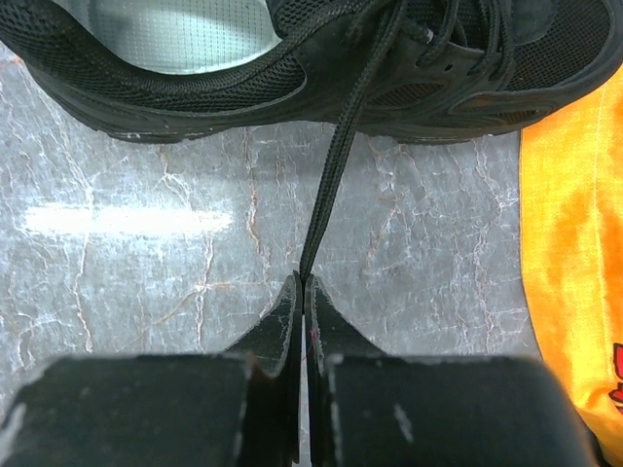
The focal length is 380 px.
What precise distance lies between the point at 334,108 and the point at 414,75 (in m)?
0.032

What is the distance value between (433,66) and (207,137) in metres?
0.132

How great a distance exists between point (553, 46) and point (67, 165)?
0.248m

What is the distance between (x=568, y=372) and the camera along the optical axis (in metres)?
0.255

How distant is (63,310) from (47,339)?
0.021 metres

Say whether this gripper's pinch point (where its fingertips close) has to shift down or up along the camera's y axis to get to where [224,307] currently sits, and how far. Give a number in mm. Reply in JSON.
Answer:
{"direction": "down", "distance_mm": 25}

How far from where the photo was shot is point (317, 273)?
24.1cm

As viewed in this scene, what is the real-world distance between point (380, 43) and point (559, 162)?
188 millimetres

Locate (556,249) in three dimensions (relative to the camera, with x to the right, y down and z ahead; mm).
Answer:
(161, 10, 246)

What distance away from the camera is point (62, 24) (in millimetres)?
103

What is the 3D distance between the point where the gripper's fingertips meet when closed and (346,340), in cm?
6.4

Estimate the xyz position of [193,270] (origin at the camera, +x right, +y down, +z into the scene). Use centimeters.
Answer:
(-7.1, 2.2, 23.1)

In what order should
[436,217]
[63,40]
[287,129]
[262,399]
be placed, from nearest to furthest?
1. [262,399]
2. [63,40]
3. [287,129]
4. [436,217]

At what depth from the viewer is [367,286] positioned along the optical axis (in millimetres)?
247

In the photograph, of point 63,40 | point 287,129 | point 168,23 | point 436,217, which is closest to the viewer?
point 63,40

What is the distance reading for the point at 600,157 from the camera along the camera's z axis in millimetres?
234

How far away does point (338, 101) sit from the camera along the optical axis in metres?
0.141

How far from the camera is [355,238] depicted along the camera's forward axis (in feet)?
0.787

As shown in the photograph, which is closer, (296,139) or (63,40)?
(63,40)

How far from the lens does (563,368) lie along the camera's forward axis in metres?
0.258

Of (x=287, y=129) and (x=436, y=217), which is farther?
(x=436, y=217)

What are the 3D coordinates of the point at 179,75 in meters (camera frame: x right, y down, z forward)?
(-0.045, -0.055, 0.131)

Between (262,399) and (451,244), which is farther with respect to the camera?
(451,244)

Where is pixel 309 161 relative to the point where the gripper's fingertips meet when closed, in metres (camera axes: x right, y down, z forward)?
(0.001, -0.064, 0.078)

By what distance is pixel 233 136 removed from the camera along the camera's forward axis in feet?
0.718

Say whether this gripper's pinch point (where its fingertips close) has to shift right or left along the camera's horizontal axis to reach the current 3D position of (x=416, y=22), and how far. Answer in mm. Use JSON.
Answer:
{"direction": "right", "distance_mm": 35}

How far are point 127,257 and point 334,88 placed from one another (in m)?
0.163
